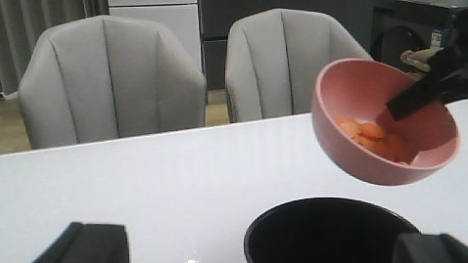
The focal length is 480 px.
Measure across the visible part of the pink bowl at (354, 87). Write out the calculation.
Real size ≈ 12.9 cm
Edges: (319, 72), (432, 172)
Size in pixels = √((432 - 319)² + (172 - 72)²) = 151 px
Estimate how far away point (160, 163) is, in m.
0.830
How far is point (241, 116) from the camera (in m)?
1.374
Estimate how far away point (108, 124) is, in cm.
138.3
